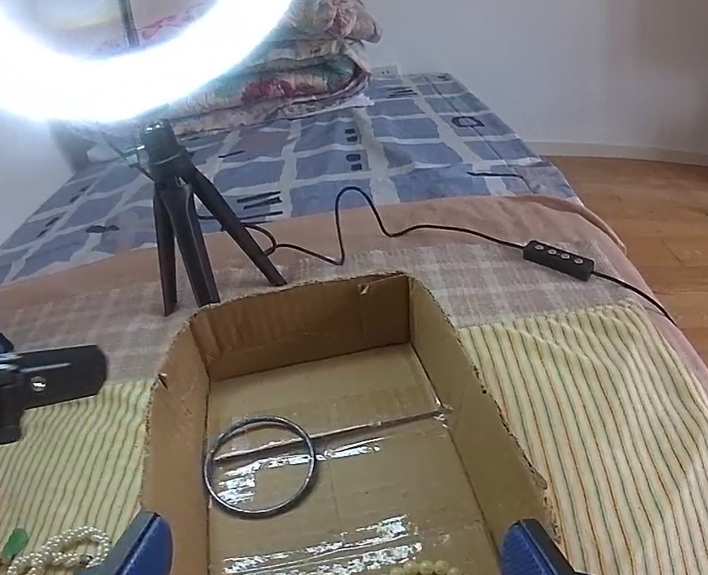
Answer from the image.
Operator: Is point [520, 465] or is point [225, 278] the farther one from the camera?
Robot: Point [225, 278]
Operator: camera to point [483, 188] longer than camera to point [543, 422]? (yes/no)
Robot: Yes
Operator: Estimate depth: point [331, 158]. Roughly is fine.
Robot: About 33 inches
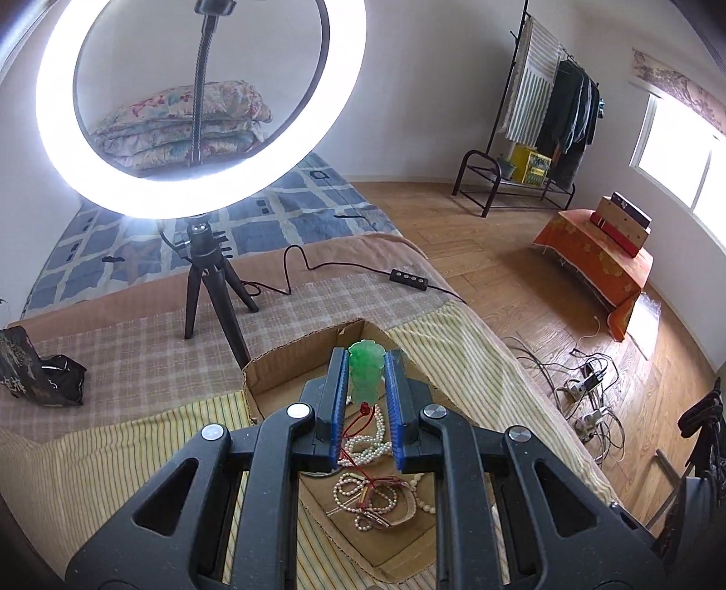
Operator: Is point [586, 233] or is point [436, 154] the farther one from the camera?
Robot: Point [436, 154]
Operator: camera to point [197, 235] longer than camera to point [499, 145]? (yes/no)
Robot: No
Operator: Estimate depth: point [237, 85]. Roughly is fine.
Robot: About 28 inches
